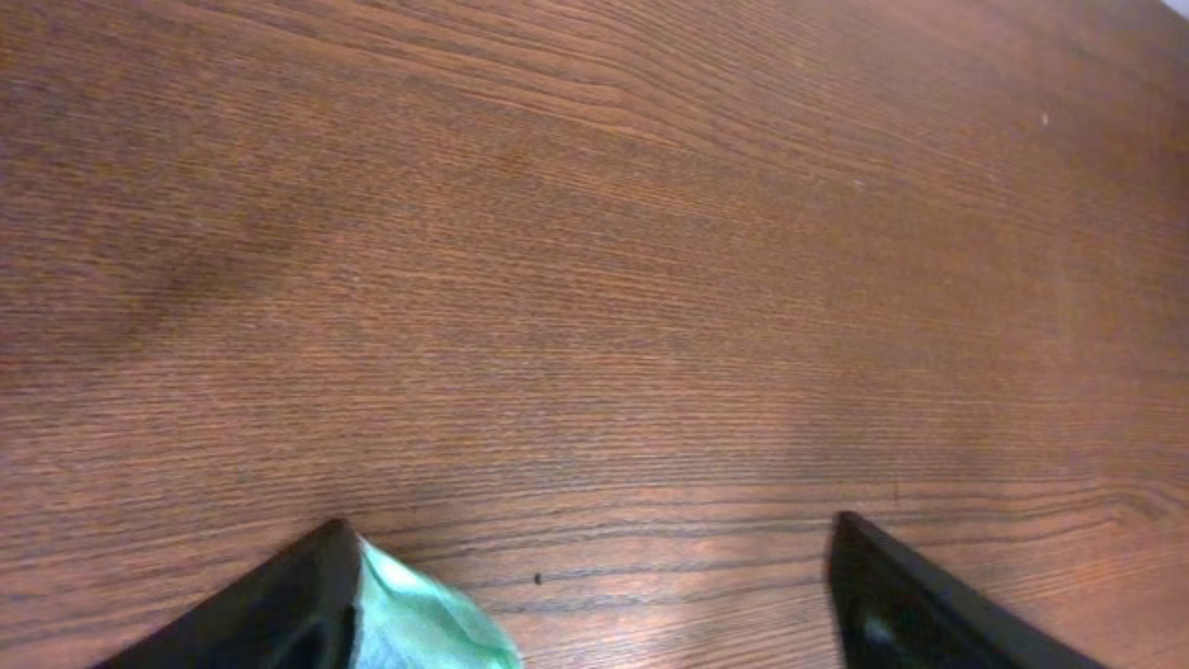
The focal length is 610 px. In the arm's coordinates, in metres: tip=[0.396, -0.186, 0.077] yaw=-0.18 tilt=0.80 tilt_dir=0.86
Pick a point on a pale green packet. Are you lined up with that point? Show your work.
Pale green packet: pixel (422, 629)
Going straight down, the gripper lands at: (448, 511)
Error right in the image ≈ -0.011 m
Error up in the image ≈ -0.025 m
Image right, in the arm's axes = (cos(yaw), sin(yaw)) = (cos(-0.18), sin(-0.18)) = (0.984, -0.179)
Image up, in the arm's axes = (-sin(yaw), cos(yaw)) = (0.179, 0.984)
Move = error right × image right + error up × image up = -0.011 × (0.984, -0.179) + (-0.025) × (0.179, 0.984) = (-0.015, -0.023) m
Target = tip + move = (0.396, -0.186) + (-0.015, -0.023) = (0.381, -0.209) m
Length of the move = √((-0.015)² + (-0.023)²) = 0.027 m
Lined up (within 0.02 m)? 0.027 ≥ 0.02, so no
